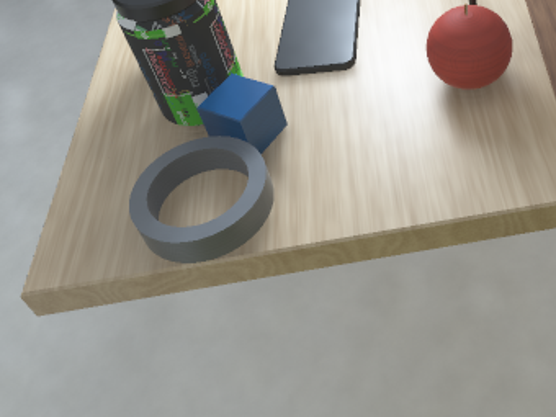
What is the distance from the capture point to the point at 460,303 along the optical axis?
1345 mm

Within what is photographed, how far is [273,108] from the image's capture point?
1.845ft

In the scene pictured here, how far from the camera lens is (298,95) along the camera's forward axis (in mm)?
607

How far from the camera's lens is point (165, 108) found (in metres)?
0.602

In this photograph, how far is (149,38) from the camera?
0.539 meters

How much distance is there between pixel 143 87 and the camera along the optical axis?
669 mm

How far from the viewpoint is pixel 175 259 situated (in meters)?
0.518

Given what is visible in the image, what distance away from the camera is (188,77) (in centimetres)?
56.7

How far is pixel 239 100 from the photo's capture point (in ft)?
1.806
